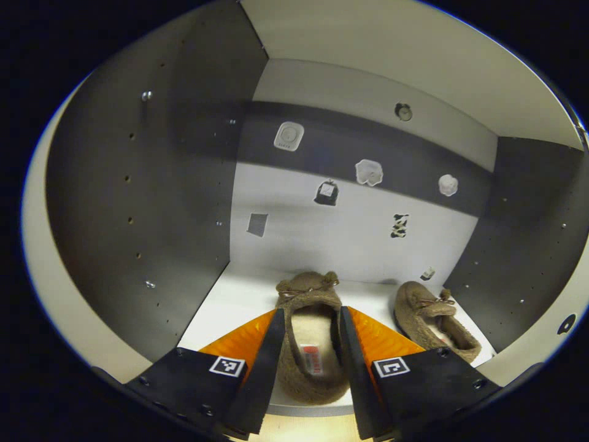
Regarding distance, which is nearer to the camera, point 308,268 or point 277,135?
point 277,135

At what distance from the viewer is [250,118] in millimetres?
304

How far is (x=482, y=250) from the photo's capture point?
0.29 meters

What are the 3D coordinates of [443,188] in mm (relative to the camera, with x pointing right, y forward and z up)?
(314, 325, 83)

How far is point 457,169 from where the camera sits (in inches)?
11.98

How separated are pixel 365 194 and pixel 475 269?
34.1 cm

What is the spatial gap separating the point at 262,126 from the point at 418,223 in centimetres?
38.3

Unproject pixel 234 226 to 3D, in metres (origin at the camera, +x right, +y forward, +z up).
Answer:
(-0.124, 0.387, -0.013)

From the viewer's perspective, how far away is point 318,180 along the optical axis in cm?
34.4

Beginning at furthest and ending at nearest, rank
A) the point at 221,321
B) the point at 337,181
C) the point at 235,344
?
the point at 337,181 → the point at 221,321 → the point at 235,344

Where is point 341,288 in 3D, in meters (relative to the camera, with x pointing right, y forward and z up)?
(0.100, 0.395, -0.168)

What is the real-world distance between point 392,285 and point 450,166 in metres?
0.35

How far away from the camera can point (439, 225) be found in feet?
1.17

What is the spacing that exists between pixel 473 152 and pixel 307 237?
1.484 ft

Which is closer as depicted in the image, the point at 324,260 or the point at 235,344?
the point at 235,344

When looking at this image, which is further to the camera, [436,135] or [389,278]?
[389,278]

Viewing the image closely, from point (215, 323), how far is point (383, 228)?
0.37 metres

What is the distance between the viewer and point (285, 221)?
1.243ft

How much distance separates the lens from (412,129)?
0.29 m

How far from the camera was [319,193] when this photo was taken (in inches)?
13.89

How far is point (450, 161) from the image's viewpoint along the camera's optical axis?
30.1 centimetres

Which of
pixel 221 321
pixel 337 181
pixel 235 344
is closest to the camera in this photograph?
pixel 235 344

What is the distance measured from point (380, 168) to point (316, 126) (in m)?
0.15
